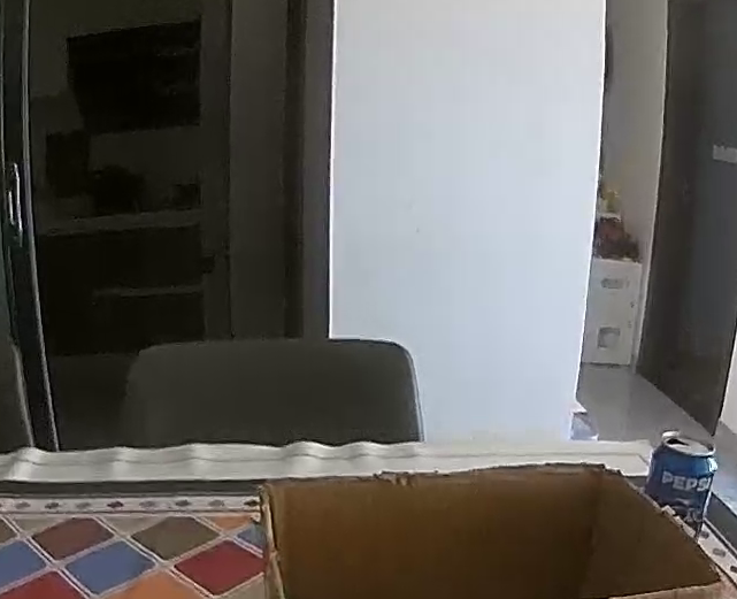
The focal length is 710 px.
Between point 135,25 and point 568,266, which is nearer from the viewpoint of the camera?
point 568,266

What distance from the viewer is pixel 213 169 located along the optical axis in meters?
1.758

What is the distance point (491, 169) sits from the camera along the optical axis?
5.072 feet

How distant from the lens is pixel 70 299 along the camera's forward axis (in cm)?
266.7

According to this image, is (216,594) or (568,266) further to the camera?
(568,266)

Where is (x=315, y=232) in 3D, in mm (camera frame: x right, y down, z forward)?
(-113, -148, 1540)

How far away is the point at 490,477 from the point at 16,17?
1.629 m

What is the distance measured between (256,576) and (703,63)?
352.8 centimetres

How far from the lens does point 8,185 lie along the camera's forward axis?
61.23 inches

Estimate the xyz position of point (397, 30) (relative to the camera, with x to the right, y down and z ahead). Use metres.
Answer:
(0.060, -0.593, 1.464)

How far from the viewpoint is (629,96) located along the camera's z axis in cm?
379.8

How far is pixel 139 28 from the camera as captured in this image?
1775mm

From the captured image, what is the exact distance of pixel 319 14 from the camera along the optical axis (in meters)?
1.439

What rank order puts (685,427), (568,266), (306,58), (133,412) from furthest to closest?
(685,427)
(568,266)
(306,58)
(133,412)

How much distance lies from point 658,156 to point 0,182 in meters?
3.089

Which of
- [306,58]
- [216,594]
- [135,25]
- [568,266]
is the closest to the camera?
[216,594]

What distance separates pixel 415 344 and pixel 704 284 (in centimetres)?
230.3

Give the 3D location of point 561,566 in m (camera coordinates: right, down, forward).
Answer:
(0.136, 0.181, 0.454)

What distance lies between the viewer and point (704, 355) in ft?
10.690

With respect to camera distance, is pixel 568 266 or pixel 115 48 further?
pixel 115 48

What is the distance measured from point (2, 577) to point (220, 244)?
1312mm

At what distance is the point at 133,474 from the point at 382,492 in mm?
438

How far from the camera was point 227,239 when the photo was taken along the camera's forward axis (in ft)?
5.857
